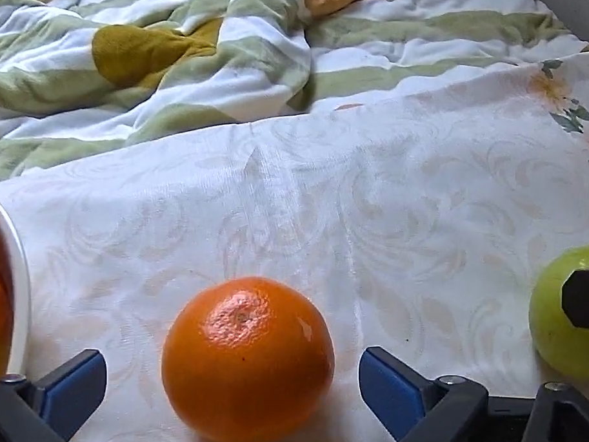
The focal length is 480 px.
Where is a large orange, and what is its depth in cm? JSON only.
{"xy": [249, 350], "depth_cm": 13.3}
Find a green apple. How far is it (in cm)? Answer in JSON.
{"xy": [582, 353], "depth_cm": 13.6}
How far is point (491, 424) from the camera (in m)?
0.087
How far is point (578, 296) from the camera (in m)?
0.134
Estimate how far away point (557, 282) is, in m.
0.145
